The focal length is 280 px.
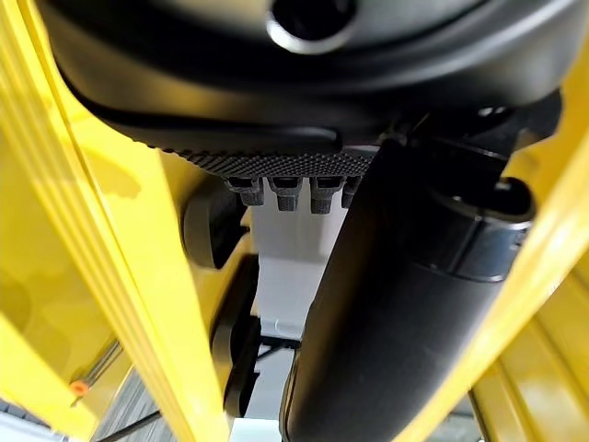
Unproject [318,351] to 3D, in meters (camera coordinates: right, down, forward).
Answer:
(0.003, 0.032, 0.074)

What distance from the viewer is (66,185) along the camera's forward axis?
0.190 metres

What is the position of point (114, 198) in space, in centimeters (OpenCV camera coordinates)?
(-15.1, -2.6, 21.7)

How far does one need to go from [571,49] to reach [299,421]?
0.106m

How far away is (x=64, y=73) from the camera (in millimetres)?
59

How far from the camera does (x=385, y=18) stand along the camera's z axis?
1.69 inches

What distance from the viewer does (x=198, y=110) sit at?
0.202 ft

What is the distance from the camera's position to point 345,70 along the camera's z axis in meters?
0.051

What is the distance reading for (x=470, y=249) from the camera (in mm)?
55

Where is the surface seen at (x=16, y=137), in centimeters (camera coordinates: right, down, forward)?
(-18.9, -6.1, 17.6)

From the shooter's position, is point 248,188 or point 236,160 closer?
point 236,160

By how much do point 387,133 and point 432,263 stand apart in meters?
0.030

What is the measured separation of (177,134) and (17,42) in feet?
0.552

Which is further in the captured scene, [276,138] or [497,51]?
[276,138]

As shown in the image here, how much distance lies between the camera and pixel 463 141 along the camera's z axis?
0.058 metres

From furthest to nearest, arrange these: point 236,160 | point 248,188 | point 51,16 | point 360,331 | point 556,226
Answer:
point 556,226
point 248,188
point 236,160
point 360,331
point 51,16

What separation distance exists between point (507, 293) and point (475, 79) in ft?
0.892

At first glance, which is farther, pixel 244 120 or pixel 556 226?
pixel 556 226

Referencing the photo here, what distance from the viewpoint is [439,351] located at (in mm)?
65

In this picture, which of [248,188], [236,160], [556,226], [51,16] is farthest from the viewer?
[556,226]

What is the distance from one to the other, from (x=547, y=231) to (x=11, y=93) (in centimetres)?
38.3

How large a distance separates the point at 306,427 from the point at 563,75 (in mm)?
103

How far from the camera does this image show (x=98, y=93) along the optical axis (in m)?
0.060
